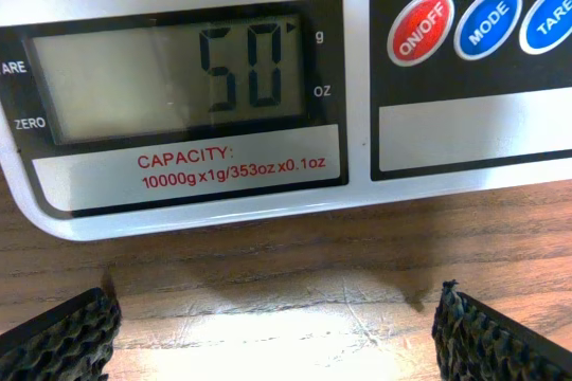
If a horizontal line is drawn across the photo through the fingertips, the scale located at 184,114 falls above it.
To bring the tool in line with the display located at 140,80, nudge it left.
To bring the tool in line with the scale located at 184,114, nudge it left.
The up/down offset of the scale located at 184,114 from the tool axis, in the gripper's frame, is 2.2 inches up.
